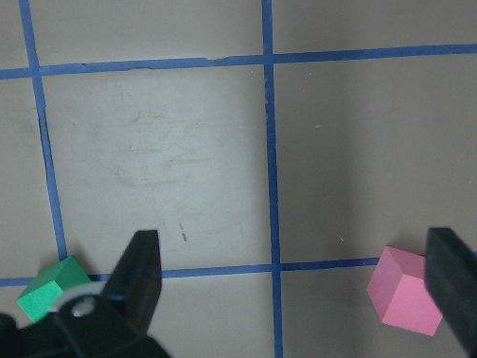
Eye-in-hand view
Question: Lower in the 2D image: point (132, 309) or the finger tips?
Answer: Point (132, 309)

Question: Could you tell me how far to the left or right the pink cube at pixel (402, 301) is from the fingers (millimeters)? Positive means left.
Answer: -130

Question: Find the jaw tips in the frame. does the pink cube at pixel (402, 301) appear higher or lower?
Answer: Lower

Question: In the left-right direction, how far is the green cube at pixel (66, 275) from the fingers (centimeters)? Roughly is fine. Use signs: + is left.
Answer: +23

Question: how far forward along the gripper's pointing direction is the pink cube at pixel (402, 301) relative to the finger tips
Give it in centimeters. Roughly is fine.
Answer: 27

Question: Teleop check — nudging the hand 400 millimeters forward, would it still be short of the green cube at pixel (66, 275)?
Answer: Nope

